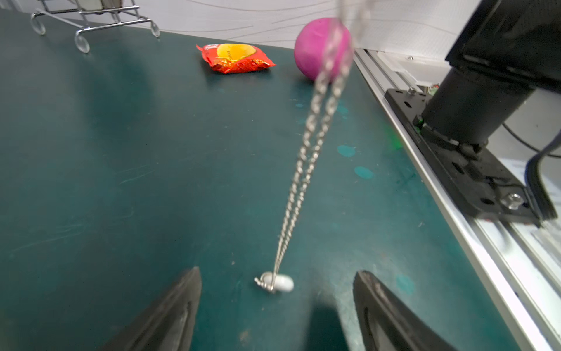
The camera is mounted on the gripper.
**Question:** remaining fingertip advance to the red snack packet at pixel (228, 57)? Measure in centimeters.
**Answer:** 26.0cm

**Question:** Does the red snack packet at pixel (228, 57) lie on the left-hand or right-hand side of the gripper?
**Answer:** left

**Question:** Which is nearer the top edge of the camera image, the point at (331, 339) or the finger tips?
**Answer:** the finger tips

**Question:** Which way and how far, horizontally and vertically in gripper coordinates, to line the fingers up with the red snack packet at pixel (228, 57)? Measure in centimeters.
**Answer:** 7.1cm to the left and 9.6cm up

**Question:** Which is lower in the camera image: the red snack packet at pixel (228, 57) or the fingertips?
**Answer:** the fingertips

